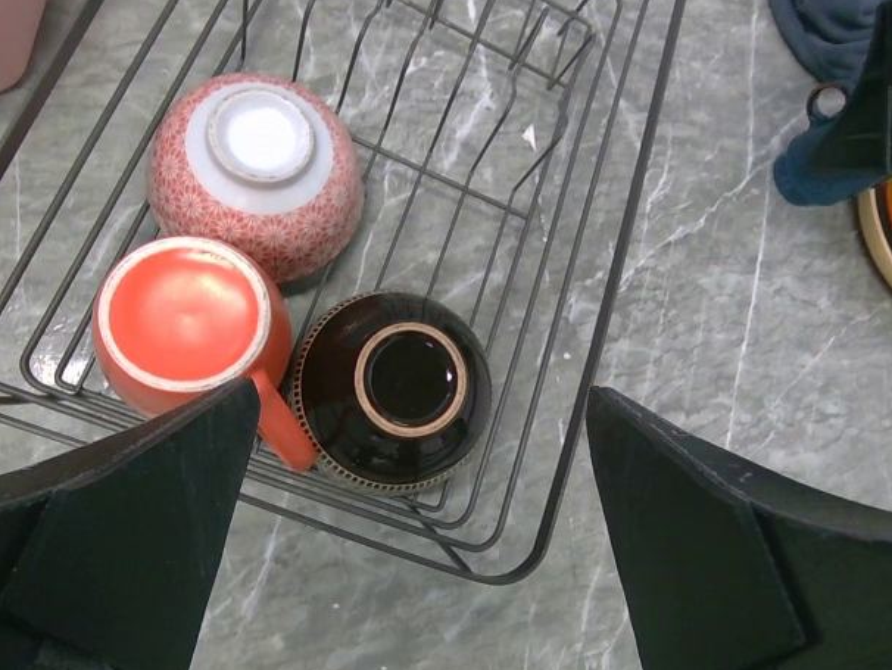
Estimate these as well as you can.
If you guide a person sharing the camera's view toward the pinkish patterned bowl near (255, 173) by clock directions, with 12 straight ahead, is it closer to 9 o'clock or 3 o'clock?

9 o'clock

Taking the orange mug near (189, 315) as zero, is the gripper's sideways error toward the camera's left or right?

right

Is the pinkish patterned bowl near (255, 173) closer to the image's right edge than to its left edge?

no

